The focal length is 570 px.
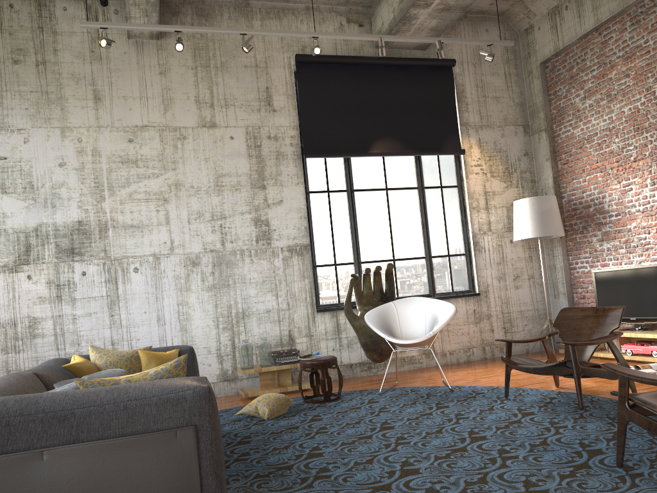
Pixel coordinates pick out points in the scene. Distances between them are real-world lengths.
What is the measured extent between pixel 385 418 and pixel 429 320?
1.88m

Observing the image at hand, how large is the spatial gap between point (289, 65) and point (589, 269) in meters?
5.13

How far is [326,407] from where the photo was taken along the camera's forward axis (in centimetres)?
585

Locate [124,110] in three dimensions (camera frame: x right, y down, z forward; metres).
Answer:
(-2.58, -1.96, 7.21)

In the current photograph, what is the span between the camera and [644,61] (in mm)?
6976

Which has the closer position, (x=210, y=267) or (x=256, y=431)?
(x=256, y=431)

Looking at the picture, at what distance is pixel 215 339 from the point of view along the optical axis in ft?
23.9

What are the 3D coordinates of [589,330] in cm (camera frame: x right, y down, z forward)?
(247, 62, 537)

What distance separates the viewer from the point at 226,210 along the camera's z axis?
24.5ft

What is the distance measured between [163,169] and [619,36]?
610 cm

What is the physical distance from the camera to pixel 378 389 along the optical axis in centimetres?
659

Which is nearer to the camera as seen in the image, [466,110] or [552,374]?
[552,374]

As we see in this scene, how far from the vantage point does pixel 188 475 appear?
7.45ft

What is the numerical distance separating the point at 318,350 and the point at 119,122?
390 cm

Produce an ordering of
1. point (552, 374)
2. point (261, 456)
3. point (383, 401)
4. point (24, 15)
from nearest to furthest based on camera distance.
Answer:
1. point (261, 456)
2. point (552, 374)
3. point (383, 401)
4. point (24, 15)

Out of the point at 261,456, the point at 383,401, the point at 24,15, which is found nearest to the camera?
the point at 261,456

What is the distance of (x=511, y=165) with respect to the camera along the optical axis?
28.9 feet

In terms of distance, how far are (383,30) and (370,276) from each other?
3474 millimetres

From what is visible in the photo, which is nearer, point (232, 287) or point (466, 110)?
point (232, 287)

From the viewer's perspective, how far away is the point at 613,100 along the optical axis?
7.47 meters

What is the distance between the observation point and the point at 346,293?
26.1 ft

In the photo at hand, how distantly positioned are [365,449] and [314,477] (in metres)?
0.63

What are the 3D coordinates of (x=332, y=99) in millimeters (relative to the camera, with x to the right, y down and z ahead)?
(59, -2324, 8013)
